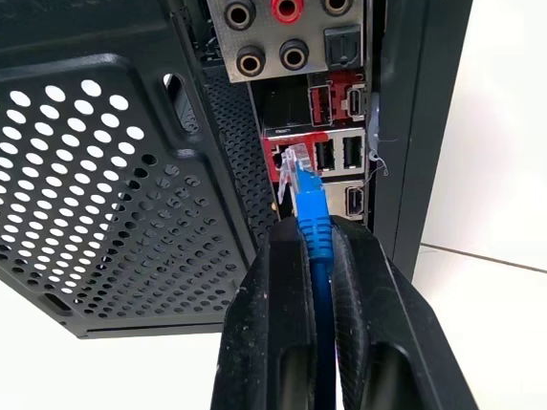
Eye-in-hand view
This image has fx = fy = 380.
> Work out whether point column 95, row 326 or point column 358, row 42 is the more distant one.
point column 95, row 326
> farther from camera: point column 91, row 300 or point column 168, row 15?
point column 91, row 300
> Tell me how far into the scene point column 337, row 74 sits, measured from the camera. [cm] A rough figure will do.
10
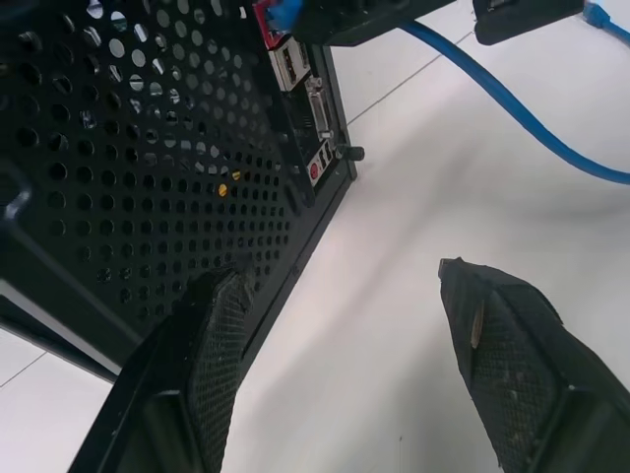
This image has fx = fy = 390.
> Work out whether point column 9, row 247 or point column 357, row 196 is the more distant one.
point column 357, row 196
> farther from camera: point column 218, row 344 or point column 341, row 334?
point column 341, row 334
> Tell me how far into the scene point column 288, row 246 sits, measured from the camera. [cm] A rough figure will do.
21
